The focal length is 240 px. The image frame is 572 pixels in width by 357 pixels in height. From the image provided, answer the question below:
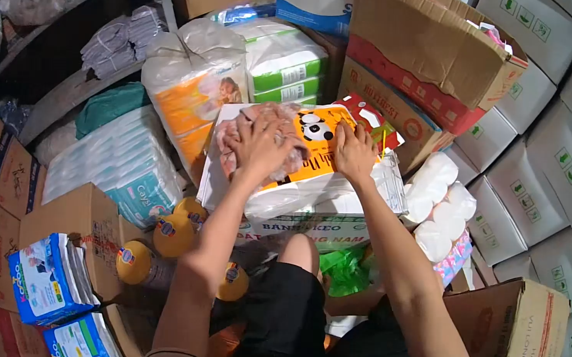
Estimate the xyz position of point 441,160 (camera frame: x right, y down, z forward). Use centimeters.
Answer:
(51.2, -6.0, 66.3)

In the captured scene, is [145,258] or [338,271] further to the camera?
[338,271]

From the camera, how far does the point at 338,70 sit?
0.80m

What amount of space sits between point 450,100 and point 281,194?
18.27 inches

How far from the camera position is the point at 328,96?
913mm

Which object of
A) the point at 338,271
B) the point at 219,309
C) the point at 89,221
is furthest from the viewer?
the point at 338,271

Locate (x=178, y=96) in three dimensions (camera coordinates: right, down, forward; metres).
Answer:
(-0.298, -0.227, 0.581)

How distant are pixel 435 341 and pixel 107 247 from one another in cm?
85.9

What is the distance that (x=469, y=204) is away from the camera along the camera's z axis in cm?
58.7

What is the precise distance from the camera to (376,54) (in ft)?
1.85

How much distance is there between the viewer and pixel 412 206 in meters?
0.56

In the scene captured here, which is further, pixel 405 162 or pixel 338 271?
pixel 338 271

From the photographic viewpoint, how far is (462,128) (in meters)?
0.48

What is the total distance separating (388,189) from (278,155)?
1.011 feet

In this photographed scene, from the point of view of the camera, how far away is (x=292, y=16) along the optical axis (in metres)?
0.77

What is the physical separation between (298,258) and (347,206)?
6.27 inches

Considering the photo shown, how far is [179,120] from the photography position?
0.67 meters

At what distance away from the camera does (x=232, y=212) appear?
34.7 cm

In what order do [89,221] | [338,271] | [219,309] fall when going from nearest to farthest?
[89,221]
[219,309]
[338,271]

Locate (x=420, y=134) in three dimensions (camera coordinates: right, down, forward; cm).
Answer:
(37.4, -12.4, 57.9)

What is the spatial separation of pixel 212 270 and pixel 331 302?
658mm

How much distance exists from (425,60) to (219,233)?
561 millimetres

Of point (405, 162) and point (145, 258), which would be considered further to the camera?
point (405, 162)
